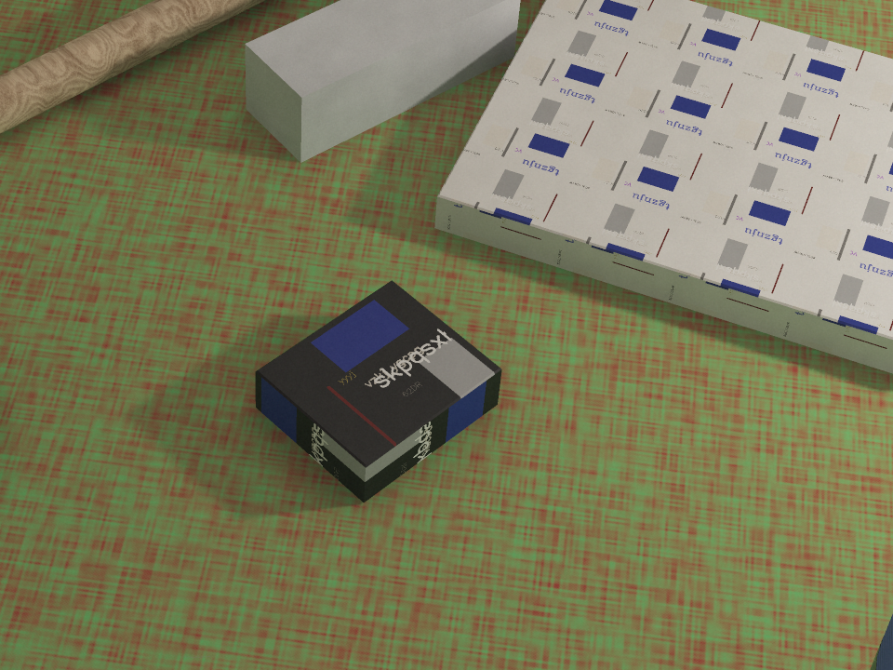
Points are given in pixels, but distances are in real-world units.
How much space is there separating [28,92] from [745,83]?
35.2cm

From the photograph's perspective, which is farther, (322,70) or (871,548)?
(322,70)

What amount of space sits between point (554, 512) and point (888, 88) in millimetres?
308

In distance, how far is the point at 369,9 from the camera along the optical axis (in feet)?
3.38

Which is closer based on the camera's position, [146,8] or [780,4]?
[146,8]

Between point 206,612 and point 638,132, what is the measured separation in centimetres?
33.0

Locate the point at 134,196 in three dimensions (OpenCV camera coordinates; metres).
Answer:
(-0.149, -0.066, 0.994)

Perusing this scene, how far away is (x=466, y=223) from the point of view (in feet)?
3.22

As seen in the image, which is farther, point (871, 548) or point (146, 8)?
point (146, 8)

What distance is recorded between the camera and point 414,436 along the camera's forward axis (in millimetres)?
881

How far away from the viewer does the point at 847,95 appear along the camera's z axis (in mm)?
1039

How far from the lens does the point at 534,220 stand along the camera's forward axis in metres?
0.97

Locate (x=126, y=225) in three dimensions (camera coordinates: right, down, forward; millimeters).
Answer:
(-150, -51, 982)

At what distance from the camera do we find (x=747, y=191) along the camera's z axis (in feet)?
3.25

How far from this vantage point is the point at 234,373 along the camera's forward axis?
0.93 meters

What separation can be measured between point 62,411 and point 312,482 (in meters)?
0.12

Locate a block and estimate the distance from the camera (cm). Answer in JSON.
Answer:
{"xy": [369, 64], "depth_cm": 100.2}

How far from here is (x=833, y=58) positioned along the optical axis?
1.06 metres
